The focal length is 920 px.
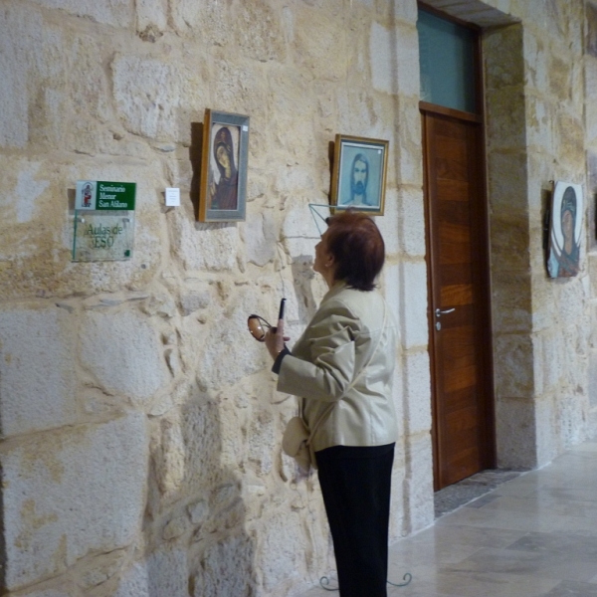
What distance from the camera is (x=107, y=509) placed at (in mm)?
2607

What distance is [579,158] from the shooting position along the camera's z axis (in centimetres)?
604

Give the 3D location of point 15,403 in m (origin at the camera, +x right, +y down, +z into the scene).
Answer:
(-0.72, 0.27, 2.36)

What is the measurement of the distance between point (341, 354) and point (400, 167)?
169cm

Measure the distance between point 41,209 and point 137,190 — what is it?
377mm

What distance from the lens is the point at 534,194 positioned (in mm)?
5297

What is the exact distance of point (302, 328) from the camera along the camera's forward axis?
346 centimetres

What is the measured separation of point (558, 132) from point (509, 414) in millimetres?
1780

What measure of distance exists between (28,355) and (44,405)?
0.46 ft

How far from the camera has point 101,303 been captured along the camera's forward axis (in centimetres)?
262

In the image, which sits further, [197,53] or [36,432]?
[197,53]

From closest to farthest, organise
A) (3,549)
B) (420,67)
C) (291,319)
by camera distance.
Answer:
(3,549)
(291,319)
(420,67)

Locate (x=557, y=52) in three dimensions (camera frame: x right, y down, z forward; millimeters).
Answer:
(1601, -1521, 5711)

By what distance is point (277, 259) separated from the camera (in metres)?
3.31

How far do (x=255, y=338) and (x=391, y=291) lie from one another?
1.11 meters

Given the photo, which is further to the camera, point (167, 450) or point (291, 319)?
point (291, 319)

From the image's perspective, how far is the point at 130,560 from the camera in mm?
2684

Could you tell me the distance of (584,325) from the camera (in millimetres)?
6023

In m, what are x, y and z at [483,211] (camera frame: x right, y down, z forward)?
(1.06, -0.50, 5.29)

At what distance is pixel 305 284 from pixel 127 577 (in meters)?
1.28

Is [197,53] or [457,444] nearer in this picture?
[197,53]

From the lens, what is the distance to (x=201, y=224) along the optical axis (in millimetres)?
2980

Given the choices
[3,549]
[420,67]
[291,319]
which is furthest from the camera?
[420,67]
